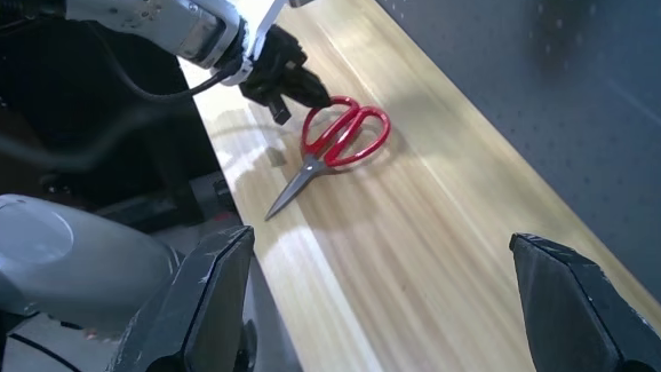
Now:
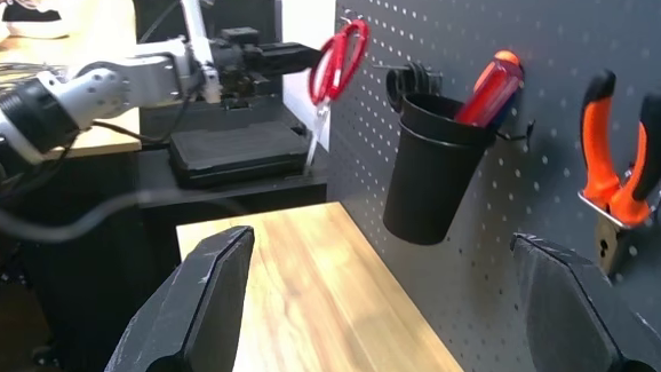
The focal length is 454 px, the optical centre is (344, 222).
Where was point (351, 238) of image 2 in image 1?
[371, 14]
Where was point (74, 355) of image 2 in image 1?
[83, 181]
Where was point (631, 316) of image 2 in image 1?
on the gripper
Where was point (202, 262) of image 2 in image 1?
on the gripper
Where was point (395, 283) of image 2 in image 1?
[427, 60]
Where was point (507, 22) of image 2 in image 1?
out of view
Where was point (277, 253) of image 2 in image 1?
hidden
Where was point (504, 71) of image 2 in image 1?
out of view
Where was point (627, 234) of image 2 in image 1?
out of view
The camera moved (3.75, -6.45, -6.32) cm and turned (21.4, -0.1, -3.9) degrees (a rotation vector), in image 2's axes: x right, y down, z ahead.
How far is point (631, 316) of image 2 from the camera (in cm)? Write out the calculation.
Match in image 1: it moves with the camera, so can't triangulate
Depth by eye ≈ 8.6 cm
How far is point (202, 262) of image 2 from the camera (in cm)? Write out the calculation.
Match in image 1: it moves with the camera, so can't triangulate
Depth by eye ≈ 9.9 cm
